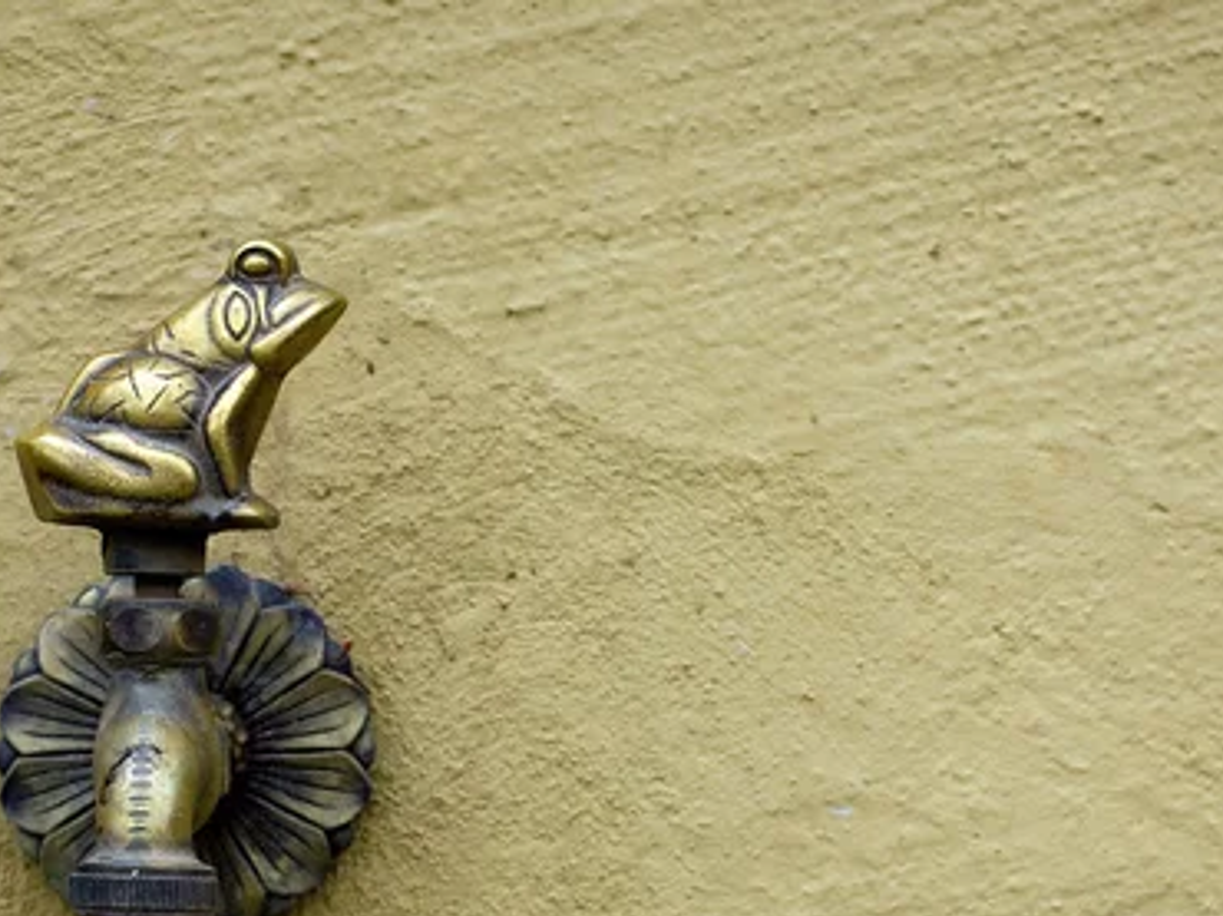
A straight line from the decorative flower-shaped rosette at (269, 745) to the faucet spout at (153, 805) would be five centimetres long.
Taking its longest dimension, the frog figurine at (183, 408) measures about seven centimetres.
